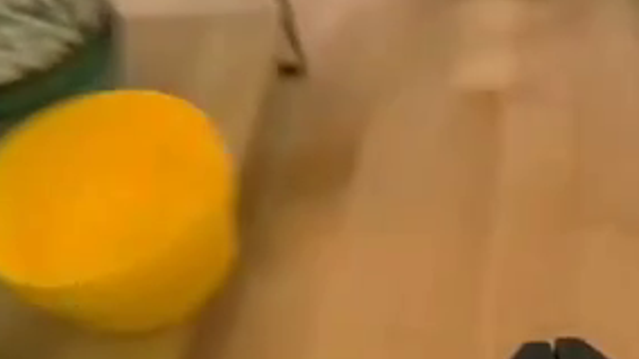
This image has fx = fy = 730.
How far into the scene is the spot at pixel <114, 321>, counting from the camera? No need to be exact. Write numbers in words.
thirty-seven centimetres
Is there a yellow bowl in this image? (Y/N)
Y
